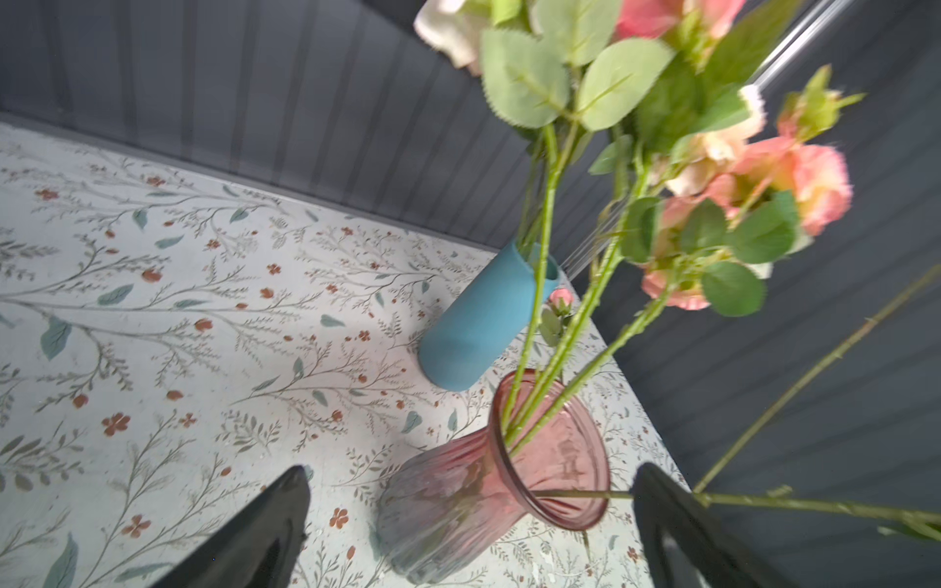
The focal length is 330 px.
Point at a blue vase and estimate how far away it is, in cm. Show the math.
Position in the image: (488, 315)
Edges: (457, 298), (508, 344)
Apparent size = sqrt((508 - 457)**2 + (344 - 298)**2) = 69 px
Actual size ~ 8.3 cm
Distance = focal length * actual size / apparent size = 330 * 8.3 / 69 = 39.7 cm
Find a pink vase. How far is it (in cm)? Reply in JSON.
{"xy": [458, 495], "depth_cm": 25.3}
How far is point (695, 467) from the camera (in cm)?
67.5
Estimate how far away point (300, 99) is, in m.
0.47
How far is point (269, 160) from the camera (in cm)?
51.8
